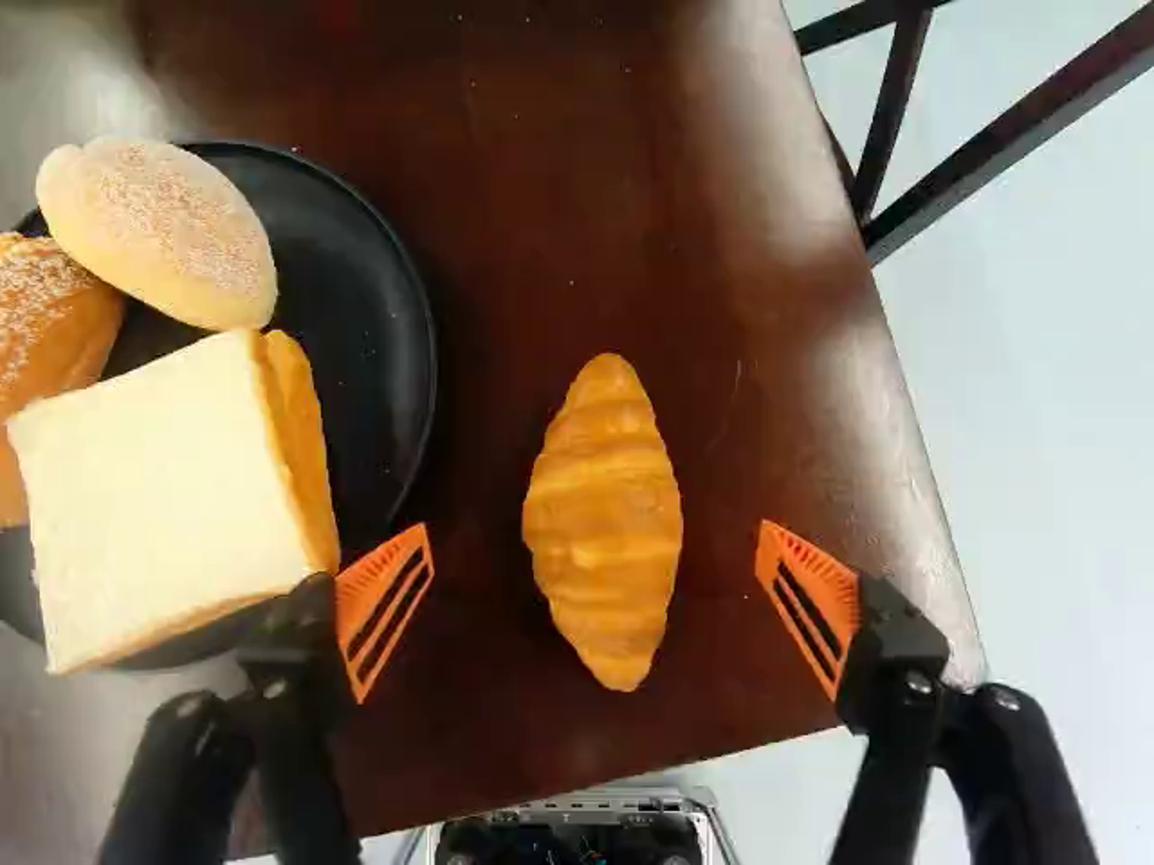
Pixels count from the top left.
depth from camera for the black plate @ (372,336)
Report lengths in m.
It's roughly 0.214 m from the lens.
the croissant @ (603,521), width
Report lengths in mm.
My estimate is 67 mm.
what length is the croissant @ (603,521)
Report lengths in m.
I'd put the croissant @ (603,521) at 0.142 m.
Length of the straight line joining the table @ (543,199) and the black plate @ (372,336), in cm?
Best guess: 11.7 cm.
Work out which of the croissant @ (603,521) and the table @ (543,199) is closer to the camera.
The croissant is nearer.
